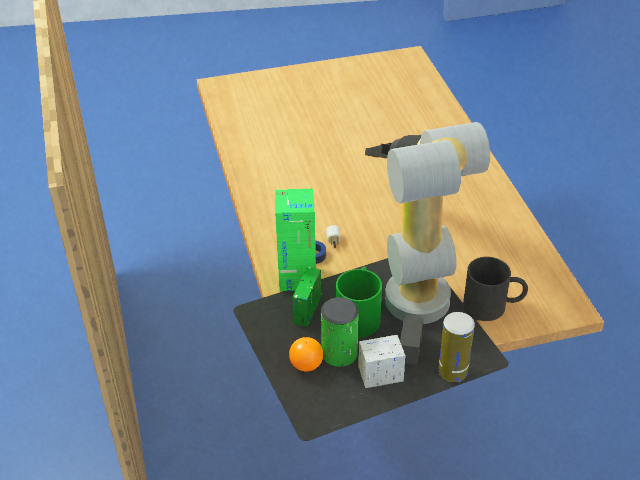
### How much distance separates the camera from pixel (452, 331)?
about 5.4 feet

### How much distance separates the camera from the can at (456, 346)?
about 5.4 feet

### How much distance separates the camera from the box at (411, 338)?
about 5.7 feet

